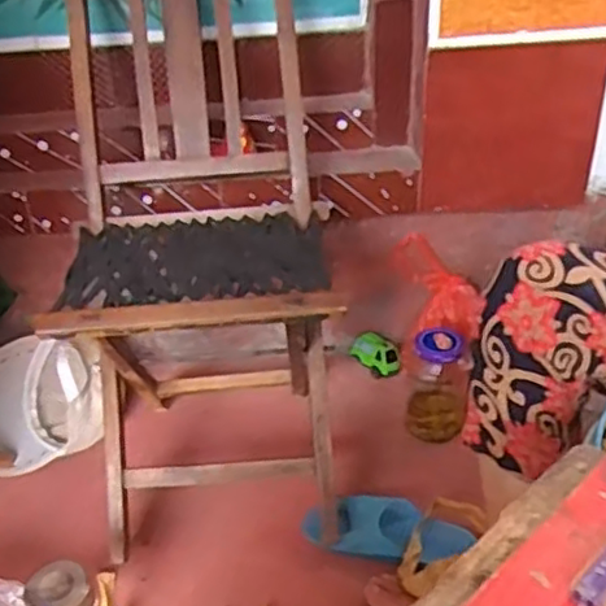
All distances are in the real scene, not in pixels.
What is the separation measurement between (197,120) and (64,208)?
0.960ft

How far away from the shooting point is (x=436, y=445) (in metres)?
1.252

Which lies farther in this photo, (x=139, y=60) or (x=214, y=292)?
(x=139, y=60)

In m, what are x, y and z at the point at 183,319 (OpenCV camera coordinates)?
(-0.132, 0.019, 0.867)

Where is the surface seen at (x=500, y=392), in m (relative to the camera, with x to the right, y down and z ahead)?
(0.210, 0.096, 0.859)

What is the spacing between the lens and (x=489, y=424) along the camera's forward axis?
0.881 metres

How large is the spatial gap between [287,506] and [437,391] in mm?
311

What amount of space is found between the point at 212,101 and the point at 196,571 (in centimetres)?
62.8

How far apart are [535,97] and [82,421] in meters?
0.811

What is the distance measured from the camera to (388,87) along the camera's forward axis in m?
1.162

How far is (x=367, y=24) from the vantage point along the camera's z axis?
1167 millimetres

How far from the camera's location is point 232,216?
1.082 m

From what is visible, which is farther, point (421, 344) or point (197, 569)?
point (421, 344)

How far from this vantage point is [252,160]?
110.1cm

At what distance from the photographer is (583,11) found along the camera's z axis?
1.036m

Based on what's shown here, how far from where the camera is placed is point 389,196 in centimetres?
118.9

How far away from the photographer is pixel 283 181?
1184 mm

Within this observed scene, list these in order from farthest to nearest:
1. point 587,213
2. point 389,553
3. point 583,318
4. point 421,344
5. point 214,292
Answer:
1. point 587,213
2. point 421,344
3. point 389,553
4. point 214,292
5. point 583,318

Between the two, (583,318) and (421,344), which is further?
(421,344)

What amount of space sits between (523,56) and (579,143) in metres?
0.153

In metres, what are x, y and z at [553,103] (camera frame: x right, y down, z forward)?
(0.348, -0.278, 1.127)

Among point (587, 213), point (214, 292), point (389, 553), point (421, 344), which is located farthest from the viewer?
point (587, 213)

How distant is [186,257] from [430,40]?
17.15 inches
